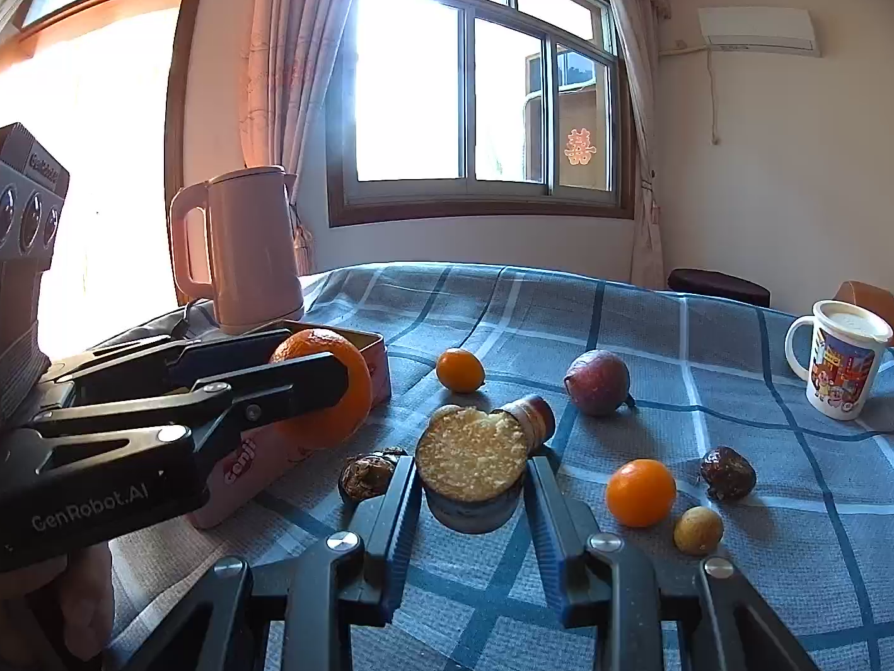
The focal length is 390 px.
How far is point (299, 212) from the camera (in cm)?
108.5
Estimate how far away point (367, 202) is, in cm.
128.9
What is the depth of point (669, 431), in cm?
26.4
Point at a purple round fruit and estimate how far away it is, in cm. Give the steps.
Location: (596, 381)
Endpoints: (584, 353), (612, 412)
Apparent size = √((612 − 584)² + (412 − 353)²) = 65 px
Physical size ≈ 4.9 cm
Depth = focal length × physical size / apparent size = 390 × 4.9 / 65 = 29.4 cm
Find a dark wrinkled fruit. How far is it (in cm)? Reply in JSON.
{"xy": [729, 478], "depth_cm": 18.3}
